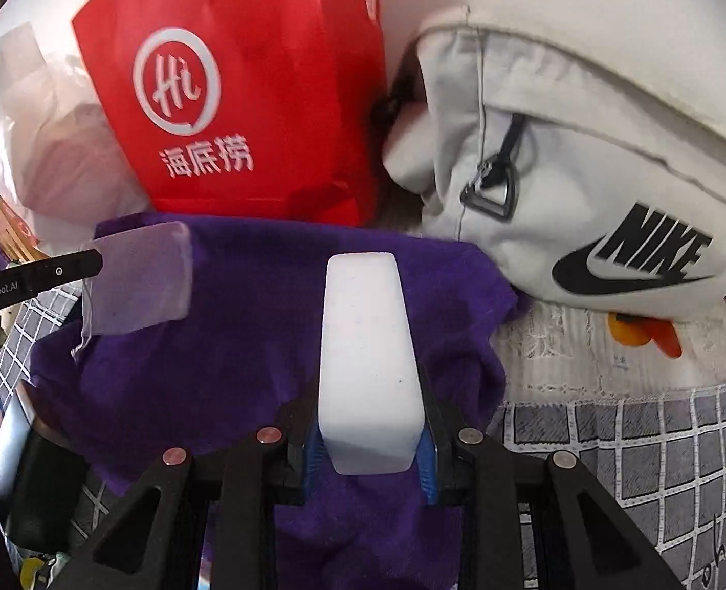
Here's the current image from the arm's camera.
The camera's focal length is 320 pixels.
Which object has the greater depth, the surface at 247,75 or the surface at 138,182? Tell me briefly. I'd go with the surface at 138,182.
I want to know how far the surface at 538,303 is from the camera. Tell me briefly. Depth: 19.9 centimetres.
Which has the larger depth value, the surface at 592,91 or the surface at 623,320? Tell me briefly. It's the surface at 623,320.
